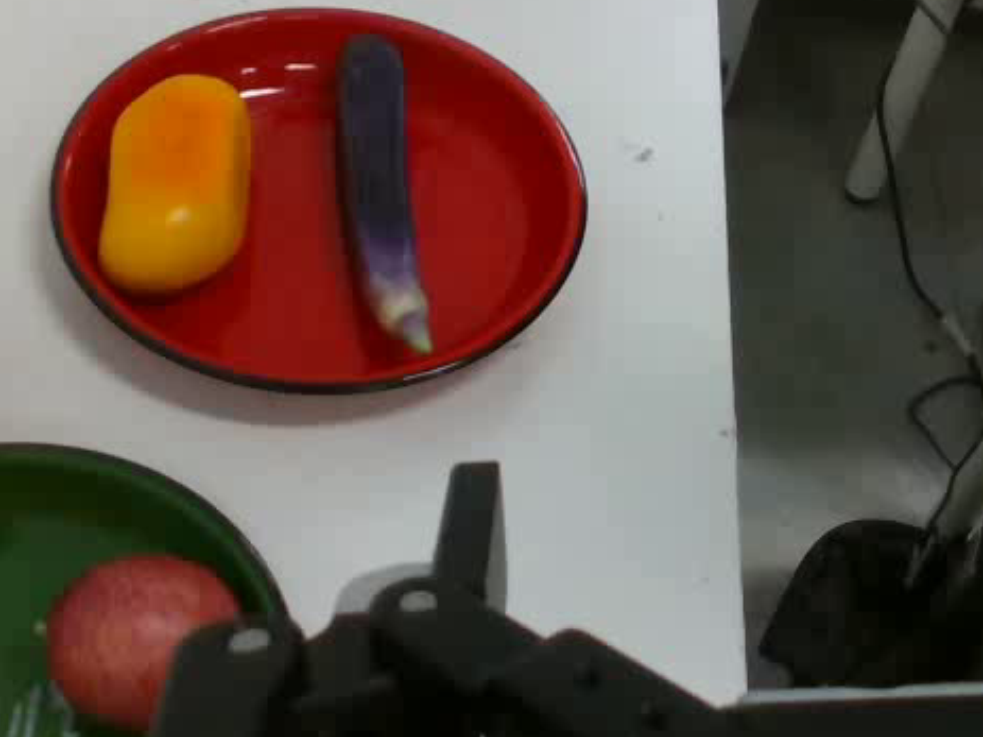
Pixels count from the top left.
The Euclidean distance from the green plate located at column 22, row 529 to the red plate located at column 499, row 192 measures 276 millimeters.
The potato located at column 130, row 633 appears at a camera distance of 437 millimeters.
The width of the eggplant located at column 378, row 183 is 33 millimeters.
